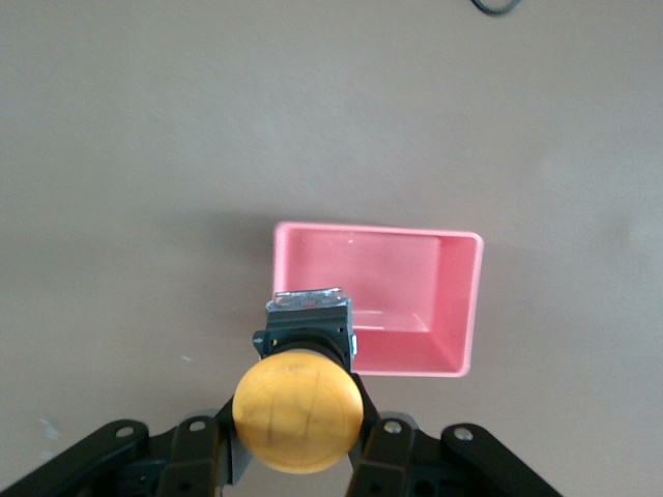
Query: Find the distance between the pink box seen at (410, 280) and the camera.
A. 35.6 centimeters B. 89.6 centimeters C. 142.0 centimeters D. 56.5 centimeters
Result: A
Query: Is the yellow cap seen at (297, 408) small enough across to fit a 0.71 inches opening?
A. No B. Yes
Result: A
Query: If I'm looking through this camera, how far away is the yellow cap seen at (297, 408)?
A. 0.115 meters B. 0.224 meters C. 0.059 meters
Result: A
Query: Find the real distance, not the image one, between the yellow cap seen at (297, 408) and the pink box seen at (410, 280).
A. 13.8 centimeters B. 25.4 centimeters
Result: B
